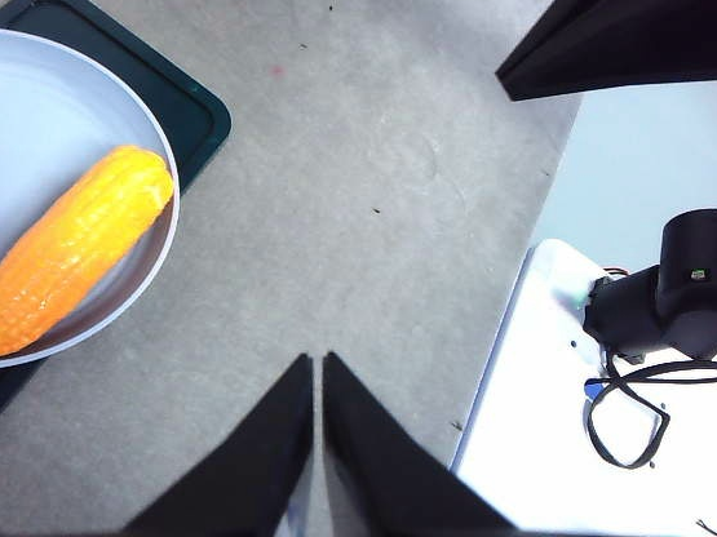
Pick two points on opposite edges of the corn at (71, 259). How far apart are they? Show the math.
True span ~ 4.4 cm
Edge pixels: (34, 224), (96, 283)
Span in the image = sqrt((96 - 34)**2 + (283 - 224)**2) = 86 px
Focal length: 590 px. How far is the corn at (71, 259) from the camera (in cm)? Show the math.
Distance = focal length * true span / span in the image = 590 * 4.4 / 86 = 30.2 cm
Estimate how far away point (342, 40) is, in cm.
50.7
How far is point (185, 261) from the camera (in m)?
0.380
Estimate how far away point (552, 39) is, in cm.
14.3
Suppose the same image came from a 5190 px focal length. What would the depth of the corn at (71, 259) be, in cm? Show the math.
Distance = focal length * true span / span in the image = 5190 * 4.4 / 86 = 265.5 cm
